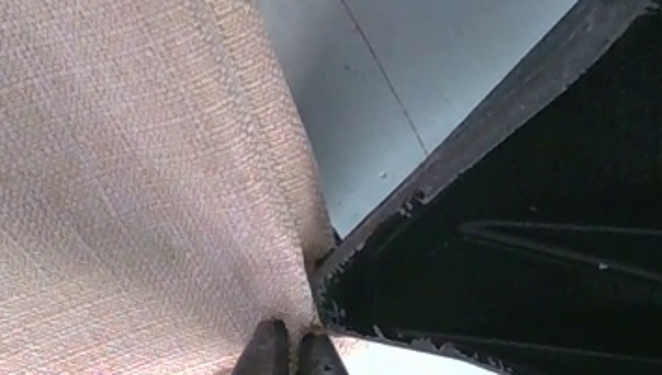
**What's the 3D distance the surface at [291, 92] to the surface at [34, 185]?
A) 4.6 centimeters B) 2.5 centimeters C) 8.5 centimeters D) 1.4 centimeters**
A

**Please compare the surface at [103, 361] and the surface at [478, 361] and say which is nearer to the camera.
A) the surface at [103, 361] B) the surface at [478, 361]**
B

**If I'm looking through this camera, how far away is the surface at [122, 291]?
A) 21.0 centimeters B) 9.8 centimeters C) 14.4 centimeters**
C

**How far back from the lens is the surface at [291, 92]?
A) 14.1 centimeters B) 6.7 centimeters**
A

